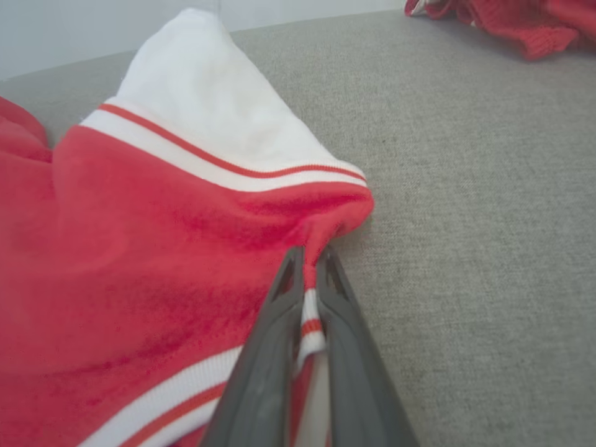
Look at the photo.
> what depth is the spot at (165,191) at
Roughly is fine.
I'd say 13 centimetres.
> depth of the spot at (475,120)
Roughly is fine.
The depth is 16 centimetres.
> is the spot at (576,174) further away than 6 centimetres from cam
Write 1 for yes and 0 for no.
1
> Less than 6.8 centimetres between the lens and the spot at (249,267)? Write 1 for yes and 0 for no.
0
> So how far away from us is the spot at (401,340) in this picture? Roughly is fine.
The spot at (401,340) sits about 10 centimetres away.
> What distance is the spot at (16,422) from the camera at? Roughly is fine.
Its depth is about 10 centimetres.
